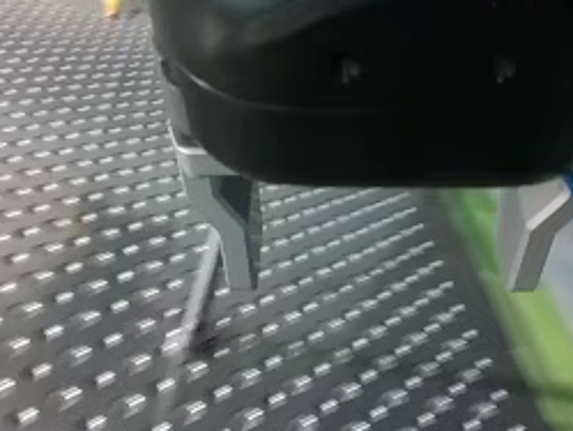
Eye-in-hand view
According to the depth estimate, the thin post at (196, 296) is 25.6 cm from the camera.
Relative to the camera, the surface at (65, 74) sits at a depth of 45.9 cm.
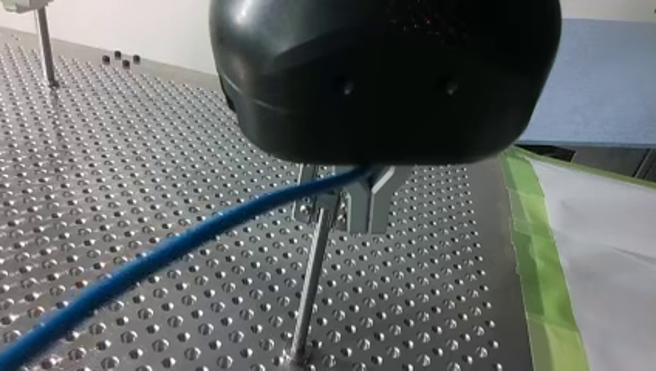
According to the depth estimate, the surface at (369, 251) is 39.7 cm from the camera.
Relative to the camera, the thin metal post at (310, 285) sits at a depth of 26.2 cm.
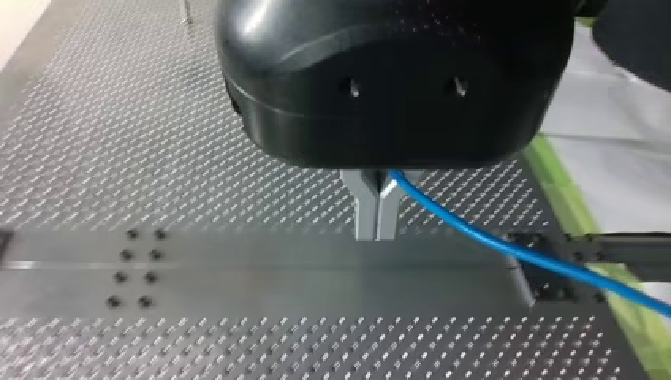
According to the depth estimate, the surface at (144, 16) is 89.4 cm from the camera.
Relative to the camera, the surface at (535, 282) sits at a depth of 55.5 cm.
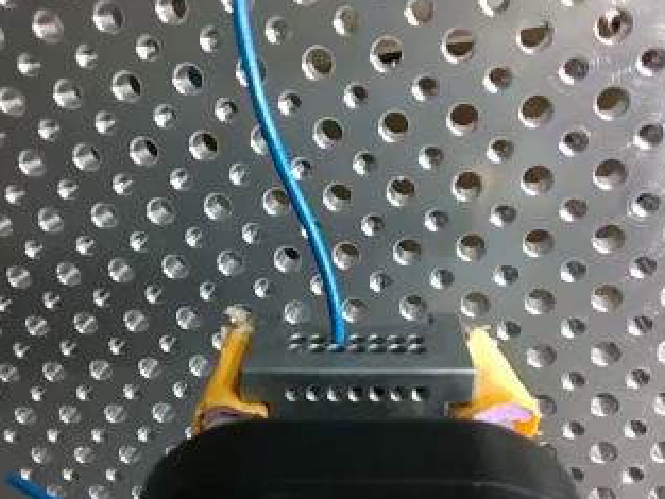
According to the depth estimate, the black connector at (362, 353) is 12.1 cm from the camera.
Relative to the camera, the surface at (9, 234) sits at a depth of 22.8 cm.
